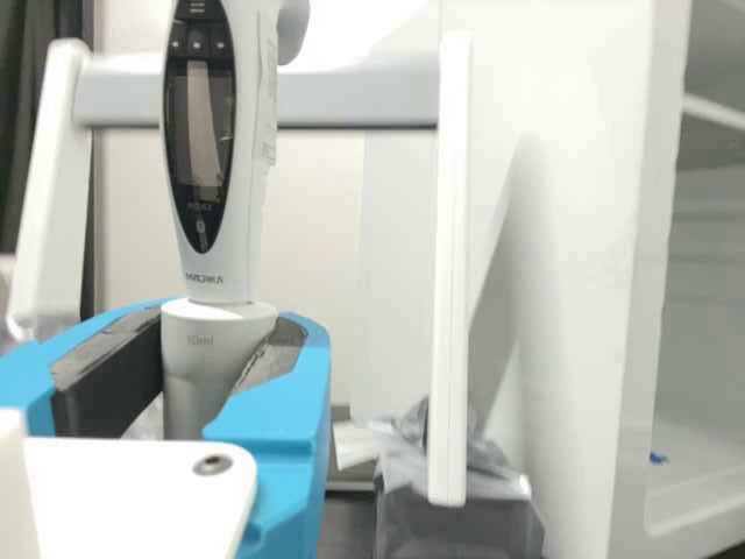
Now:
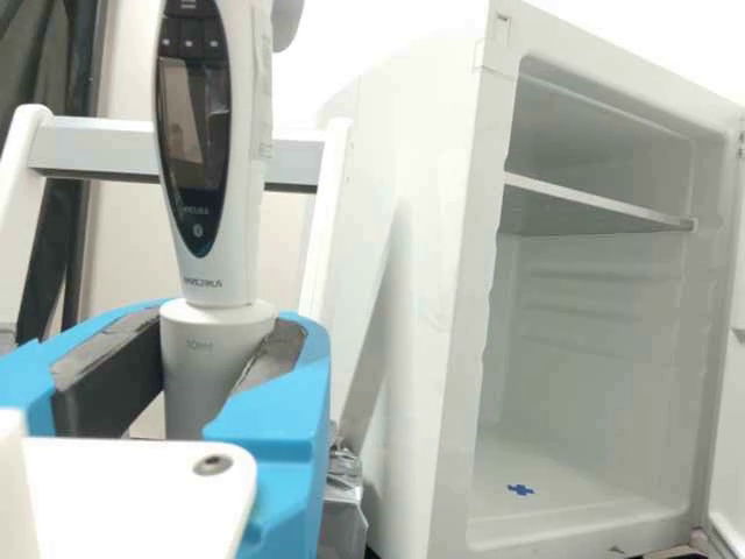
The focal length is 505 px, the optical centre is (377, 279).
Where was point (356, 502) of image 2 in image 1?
[527, 498]
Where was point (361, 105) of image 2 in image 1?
[447, 28]
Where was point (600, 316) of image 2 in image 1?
[714, 260]
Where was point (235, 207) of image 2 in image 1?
moved
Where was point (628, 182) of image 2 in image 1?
out of view
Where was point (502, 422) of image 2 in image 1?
hidden
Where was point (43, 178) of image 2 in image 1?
[91, 137]
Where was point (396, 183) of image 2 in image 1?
[516, 115]
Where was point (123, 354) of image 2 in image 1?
on the gripper
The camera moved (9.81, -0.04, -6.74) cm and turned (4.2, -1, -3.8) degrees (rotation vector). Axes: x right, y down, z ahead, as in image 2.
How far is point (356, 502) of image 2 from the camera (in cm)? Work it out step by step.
Match in image 1: (527, 498)
Lens distortion: small
Without the rotation = (527, 498) rotated by (-4.2, 1, 3.8) degrees = (526, 555)
Parallax in x = 526 − 356 = 170 px
Pixels from centre = 526 − 377 = 149 px
Depth = (focal length × move right − pixels from centre × move ahead) / parallax = (505 × 9.81 − 149 × (-6.74)) / 170 = (4954.05 − (-1004.26)) / 170 = 5958.31 / 170 = 35.0 cm
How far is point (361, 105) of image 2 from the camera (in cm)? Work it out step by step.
Match in image 1: (447, 28)
Lens distortion: small
Without the rotation = (447, 28) rotated by (-4.2, 1, 3.8) degrees = (468, 77)
Parallax in x = 468 − 361 = 107 px
Pixels from centre = 468 − 377 = 91 px
Depth = (focal length × move right − pixels from centre × move ahead) / parallax = (505 × 9.81 − 91 × (-6.74)) / 107 = (4954.05 − (-613.34)) / 107 = 5567.39 / 107 = 52.0 cm
